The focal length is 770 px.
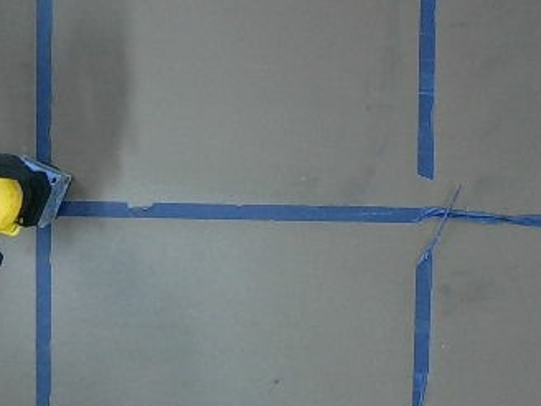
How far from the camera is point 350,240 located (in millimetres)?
480

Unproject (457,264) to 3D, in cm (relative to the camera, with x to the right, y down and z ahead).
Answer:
(11.7, 3.9, 47.3)

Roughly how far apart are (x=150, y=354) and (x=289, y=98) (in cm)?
18.5

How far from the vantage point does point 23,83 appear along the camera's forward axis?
1.635 feet

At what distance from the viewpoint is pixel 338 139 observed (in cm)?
47.5

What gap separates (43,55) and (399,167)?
0.770 feet

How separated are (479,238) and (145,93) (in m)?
0.23

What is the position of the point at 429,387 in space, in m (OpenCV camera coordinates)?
(0.100, 0.116, 0.483)

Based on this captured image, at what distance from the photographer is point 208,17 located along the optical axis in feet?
1.57

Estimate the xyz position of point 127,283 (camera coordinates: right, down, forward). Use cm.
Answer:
(-9.0, 5.0, 50.3)

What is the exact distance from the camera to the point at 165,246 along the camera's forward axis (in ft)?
1.63

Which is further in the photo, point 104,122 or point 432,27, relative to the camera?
point 104,122

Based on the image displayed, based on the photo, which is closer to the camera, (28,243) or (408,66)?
(408,66)

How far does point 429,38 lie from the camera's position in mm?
460

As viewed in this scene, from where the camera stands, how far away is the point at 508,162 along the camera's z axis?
0.46m

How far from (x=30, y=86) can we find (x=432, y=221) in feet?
0.88

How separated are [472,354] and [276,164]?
0.17 metres

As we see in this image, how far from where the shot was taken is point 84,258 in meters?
0.51

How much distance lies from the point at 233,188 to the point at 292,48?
3.75 inches

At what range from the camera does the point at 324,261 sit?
48.4cm
